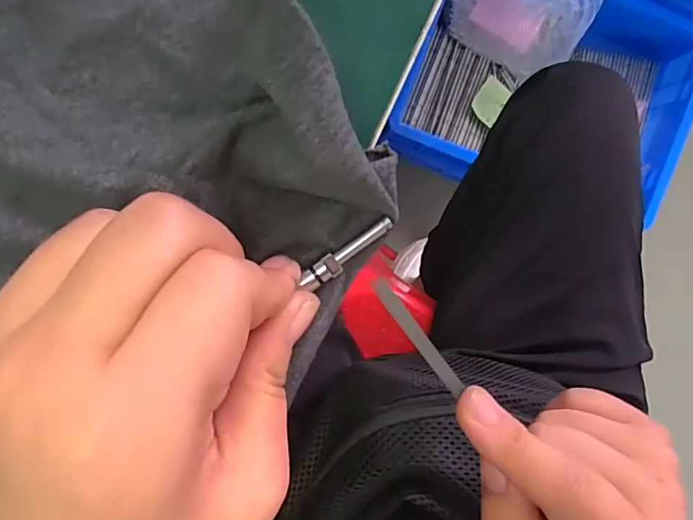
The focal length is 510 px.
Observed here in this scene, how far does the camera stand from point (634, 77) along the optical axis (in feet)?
2.430

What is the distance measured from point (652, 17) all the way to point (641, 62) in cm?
6.9

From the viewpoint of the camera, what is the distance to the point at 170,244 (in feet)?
0.367

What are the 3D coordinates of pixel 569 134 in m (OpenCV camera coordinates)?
(0.187, -0.105, 0.410)

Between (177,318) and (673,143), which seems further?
(673,143)

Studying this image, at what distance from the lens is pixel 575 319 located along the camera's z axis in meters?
0.381

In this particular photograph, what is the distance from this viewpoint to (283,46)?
0.122 meters

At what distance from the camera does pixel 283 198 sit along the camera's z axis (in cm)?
15.4

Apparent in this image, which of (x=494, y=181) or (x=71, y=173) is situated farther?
(x=494, y=181)

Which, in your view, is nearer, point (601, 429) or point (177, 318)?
point (177, 318)

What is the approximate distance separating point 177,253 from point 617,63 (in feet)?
2.692

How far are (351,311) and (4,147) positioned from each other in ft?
1.176

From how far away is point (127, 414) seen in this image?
97 millimetres

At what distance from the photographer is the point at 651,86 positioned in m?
0.739

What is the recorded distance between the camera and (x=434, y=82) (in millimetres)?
726

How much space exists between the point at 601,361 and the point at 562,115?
20.5cm

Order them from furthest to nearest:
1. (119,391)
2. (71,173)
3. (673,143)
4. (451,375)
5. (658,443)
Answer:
(673,143)
(658,443)
(451,375)
(71,173)
(119,391)

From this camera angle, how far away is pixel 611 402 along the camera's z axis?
0.203 metres

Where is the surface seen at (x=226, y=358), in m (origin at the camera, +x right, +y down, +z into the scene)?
(-0.024, 0.021, 0.109)

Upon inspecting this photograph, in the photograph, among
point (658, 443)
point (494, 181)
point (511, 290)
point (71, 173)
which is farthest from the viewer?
point (494, 181)

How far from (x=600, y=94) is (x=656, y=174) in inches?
14.10

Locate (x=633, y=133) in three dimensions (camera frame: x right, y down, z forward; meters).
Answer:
(0.252, -0.110, 0.424)

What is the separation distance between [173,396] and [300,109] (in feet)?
0.237
